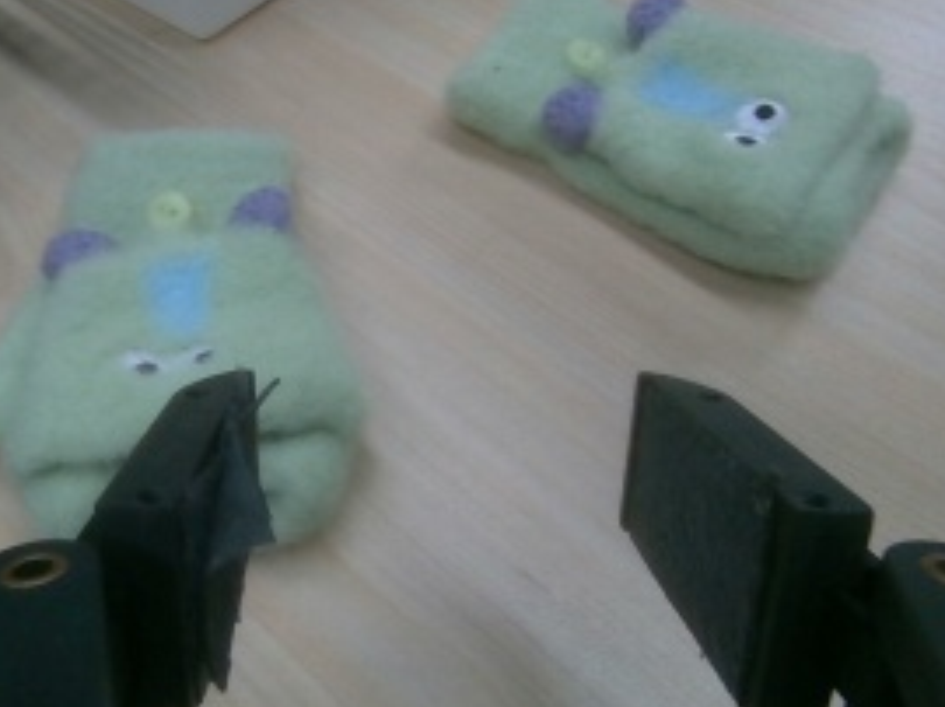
Operator: What's the distance to the sock at (722,127) from the camera position?
1) 30 centimetres
2) 19 centimetres
Robot: 2)
Operator: How long do you think the sock at (722,127) is?
1) 23 centimetres
2) 11 centimetres
Robot: 2)
